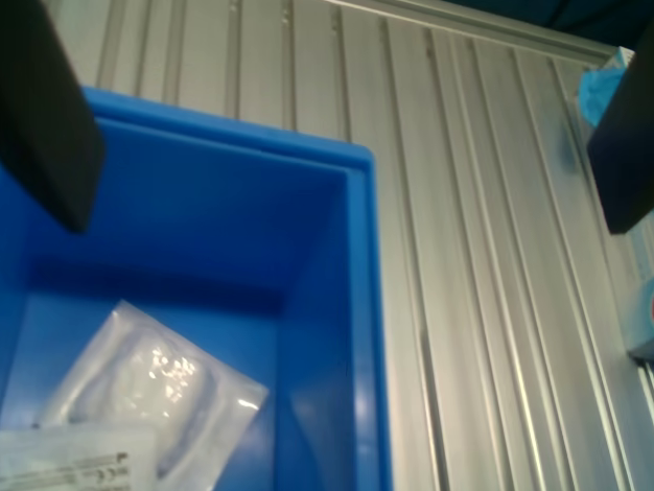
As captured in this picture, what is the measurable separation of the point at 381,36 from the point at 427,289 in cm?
22.4

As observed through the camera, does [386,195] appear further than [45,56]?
Yes

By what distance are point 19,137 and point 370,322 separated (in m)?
0.171

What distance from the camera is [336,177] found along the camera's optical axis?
276 millimetres

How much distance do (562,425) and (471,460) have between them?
7.0cm

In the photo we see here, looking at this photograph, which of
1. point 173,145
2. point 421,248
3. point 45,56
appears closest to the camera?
point 45,56

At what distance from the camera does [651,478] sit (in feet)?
1.289

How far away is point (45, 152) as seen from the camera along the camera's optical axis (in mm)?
91

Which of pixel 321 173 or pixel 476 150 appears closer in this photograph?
pixel 321 173

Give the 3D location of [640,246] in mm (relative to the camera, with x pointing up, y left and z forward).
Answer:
(0, -219, 448)

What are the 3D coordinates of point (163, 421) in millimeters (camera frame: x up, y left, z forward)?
(-78, 72, 285)

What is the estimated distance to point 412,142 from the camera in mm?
466

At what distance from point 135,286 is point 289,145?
13.2cm

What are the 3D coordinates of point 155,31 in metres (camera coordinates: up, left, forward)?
(0.146, 0.117, 0.436)

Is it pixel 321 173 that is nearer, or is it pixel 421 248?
pixel 321 173

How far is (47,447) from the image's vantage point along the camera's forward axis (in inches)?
10.30

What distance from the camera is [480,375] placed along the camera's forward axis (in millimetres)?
388

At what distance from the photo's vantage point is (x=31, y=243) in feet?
1.005

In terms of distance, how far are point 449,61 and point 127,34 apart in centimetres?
25.4

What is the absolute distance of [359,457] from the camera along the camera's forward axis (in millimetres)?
216

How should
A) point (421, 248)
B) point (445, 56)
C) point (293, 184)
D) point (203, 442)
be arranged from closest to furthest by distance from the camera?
point (293, 184) < point (203, 442) < point (421, 248) < point (445, 56)

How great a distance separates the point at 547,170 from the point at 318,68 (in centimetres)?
19.6

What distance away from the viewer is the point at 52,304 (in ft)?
1.062
